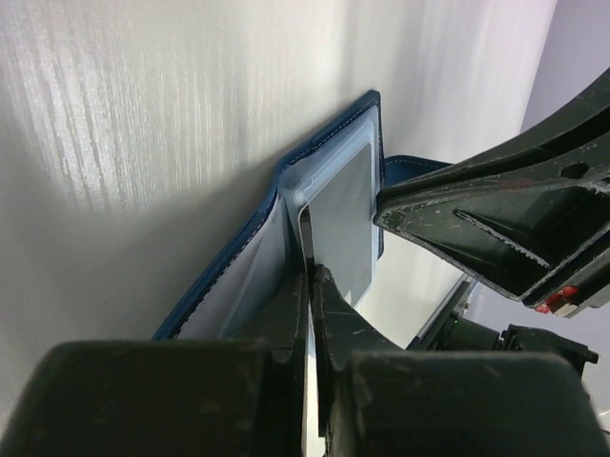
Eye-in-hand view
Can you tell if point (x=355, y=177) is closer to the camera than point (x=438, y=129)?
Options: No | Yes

Yes

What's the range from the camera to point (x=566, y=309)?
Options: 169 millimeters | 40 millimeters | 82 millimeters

169 millimeters

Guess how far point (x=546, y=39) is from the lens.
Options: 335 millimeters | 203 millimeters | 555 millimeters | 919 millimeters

555 millimeters

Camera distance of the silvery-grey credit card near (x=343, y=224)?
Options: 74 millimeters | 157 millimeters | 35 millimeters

157 millimeters

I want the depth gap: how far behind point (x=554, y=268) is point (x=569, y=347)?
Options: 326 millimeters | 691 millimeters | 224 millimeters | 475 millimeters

224 millimeters

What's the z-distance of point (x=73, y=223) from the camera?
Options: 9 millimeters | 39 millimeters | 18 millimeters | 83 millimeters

83 millimeters

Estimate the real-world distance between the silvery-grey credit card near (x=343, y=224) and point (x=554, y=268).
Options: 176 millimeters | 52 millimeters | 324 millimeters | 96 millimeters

96 millimeters

